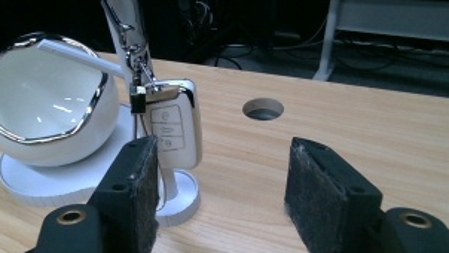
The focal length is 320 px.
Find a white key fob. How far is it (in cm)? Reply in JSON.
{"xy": [173, 110], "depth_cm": 20.2}
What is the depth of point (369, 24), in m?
1.374
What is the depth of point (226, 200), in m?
0.297
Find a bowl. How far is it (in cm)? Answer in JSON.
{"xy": [45, 97], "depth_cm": 36.3}
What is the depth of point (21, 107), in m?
0.344
